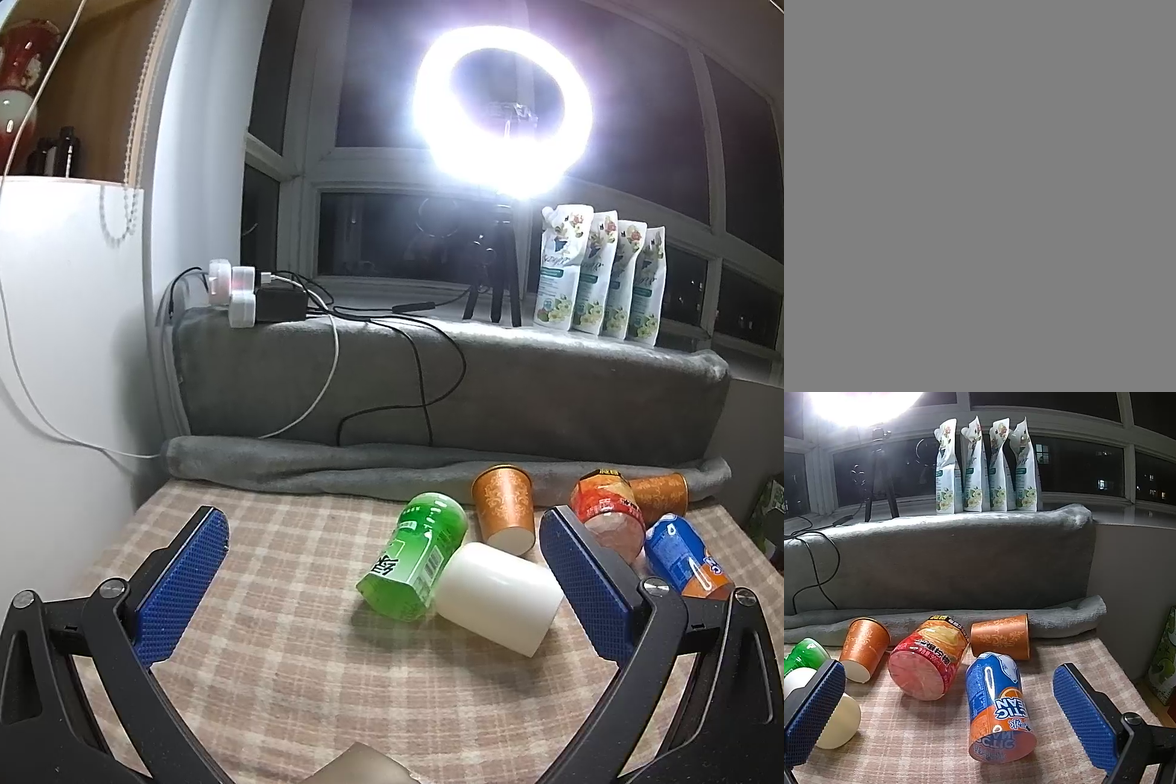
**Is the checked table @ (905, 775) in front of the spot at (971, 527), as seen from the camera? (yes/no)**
Yes.

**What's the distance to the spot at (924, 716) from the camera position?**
In this image, the depth of the spot at (924, 716) is roughly 27.9 centimetres.

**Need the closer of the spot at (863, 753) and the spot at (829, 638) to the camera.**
Of the spot at (829, 638) and the spot at (863, 753), the one nearer the lens is the spot at (863, 753).

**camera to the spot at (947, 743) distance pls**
The distance between the lens and the spot at (947, 743) is 24.4 centimetres.

